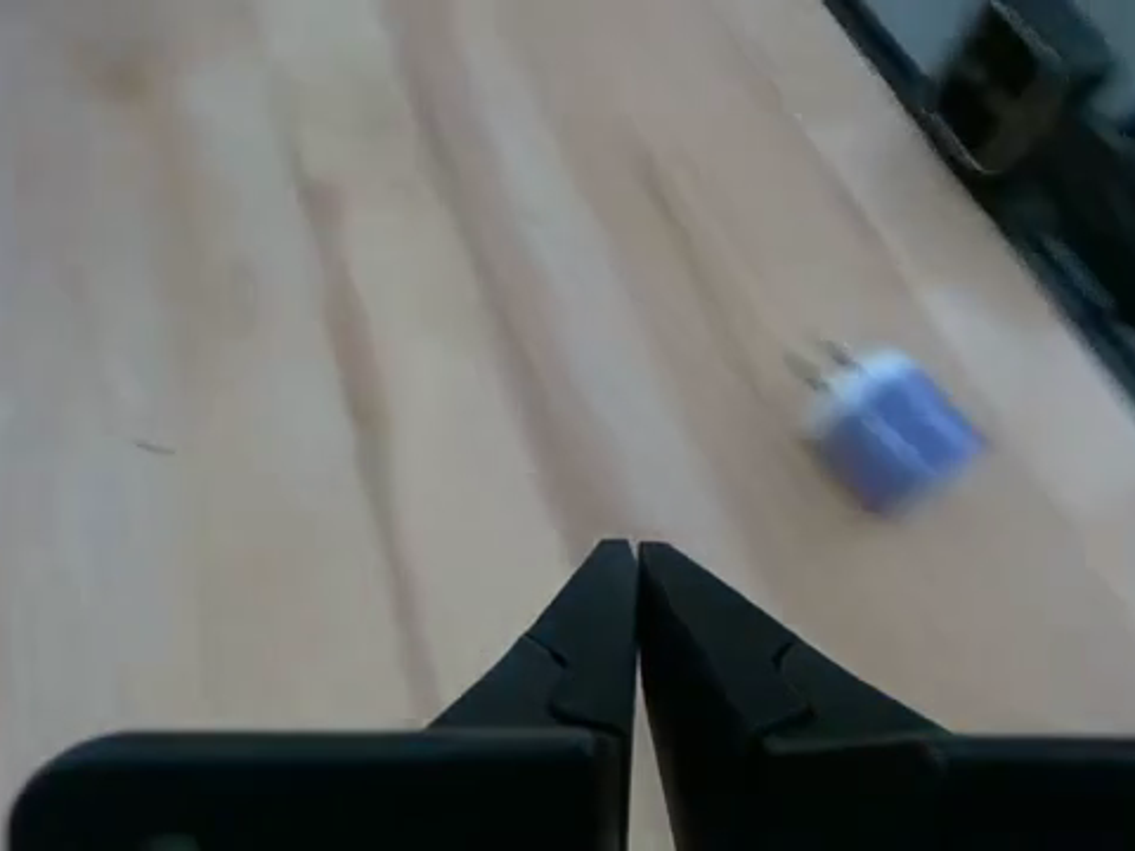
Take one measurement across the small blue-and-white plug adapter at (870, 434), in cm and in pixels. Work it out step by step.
Real span ≈ 3.5 cm
Edge pixels: (833, 472), (928, 377)
Span in pixels = √((928 - 833)² + (472 - 377)²) = 134 px
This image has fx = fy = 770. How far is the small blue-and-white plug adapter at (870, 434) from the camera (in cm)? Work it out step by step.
Depth = focal length · real span / span in pixels = 770 · 3.5 / 134 = 20.1 cm
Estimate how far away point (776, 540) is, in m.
0.21
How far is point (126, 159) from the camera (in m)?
0.26
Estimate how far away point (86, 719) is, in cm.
17.8
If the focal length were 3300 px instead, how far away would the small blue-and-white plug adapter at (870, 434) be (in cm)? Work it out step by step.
Depth = focal length · real span / span in pixels = 3300 · 3.5 / 134 = 86.2 cm
